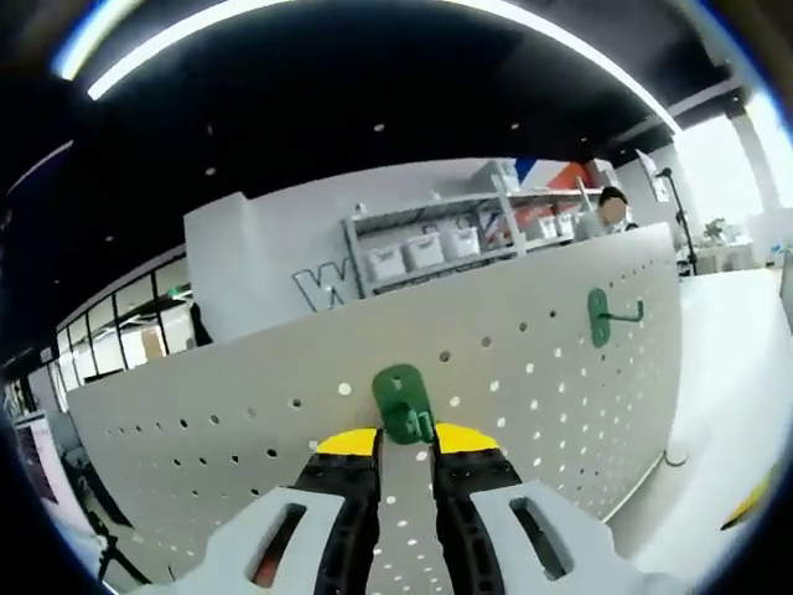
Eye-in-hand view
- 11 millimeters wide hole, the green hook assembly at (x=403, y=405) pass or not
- no
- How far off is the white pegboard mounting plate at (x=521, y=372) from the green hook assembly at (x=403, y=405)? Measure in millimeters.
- around 72 millimeters
